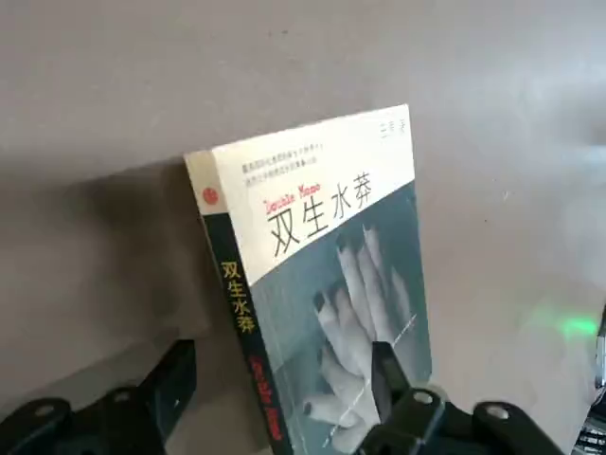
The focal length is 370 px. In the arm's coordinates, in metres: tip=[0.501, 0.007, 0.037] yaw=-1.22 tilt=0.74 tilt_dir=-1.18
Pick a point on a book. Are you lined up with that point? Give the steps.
Book: at (308, 208)
Where the gripper would land if it went straight down: (285, 352)
Offset right in the image ~ 0.016 m
Offset up in the image ~ 0.060 m
Image right, in the arm's axes = (cos(yaw), sin(yaw)) = (cos(-1.22), sin(-1.22)) = (0.344, -0.939)
Image up, in the arm's axes = (-sin(yaw), cos(yaw)) = (0.939, 0.344)
Move = offset right * image right + offset up * image up = 0.016 * (0.344, -0.939) + 0.060 * (0.939, 0.344) = (0.062, 0.006) m
New position = tip + move = (0.501, 0.007) + (0.062, 0.006) = (0.563, 0.013) m
Length of the move = sqrt(0.062**2 + 0.006**2) = 0.062 m
Lined up (within 0.02 m)? 0.062 >= 0.02, so no
